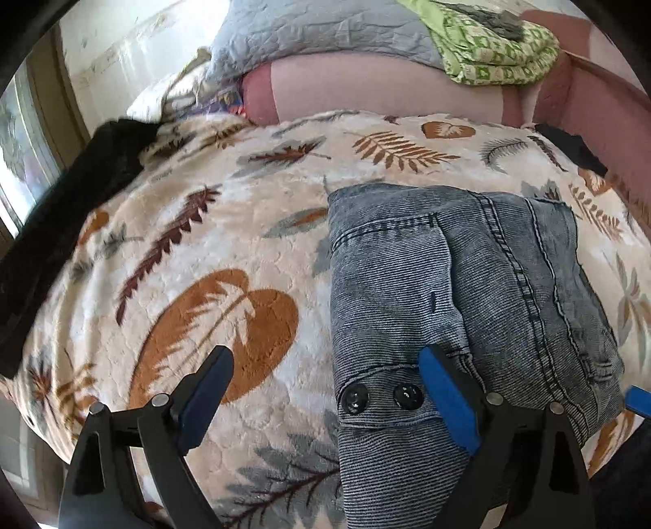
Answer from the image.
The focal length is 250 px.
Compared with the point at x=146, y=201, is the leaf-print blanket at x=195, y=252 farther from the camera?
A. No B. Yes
A
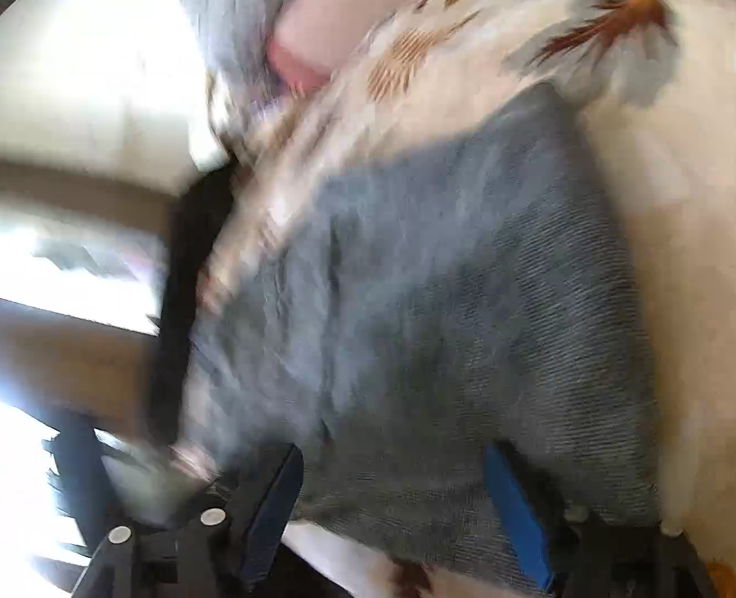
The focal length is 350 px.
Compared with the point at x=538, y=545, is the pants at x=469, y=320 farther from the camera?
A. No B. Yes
B
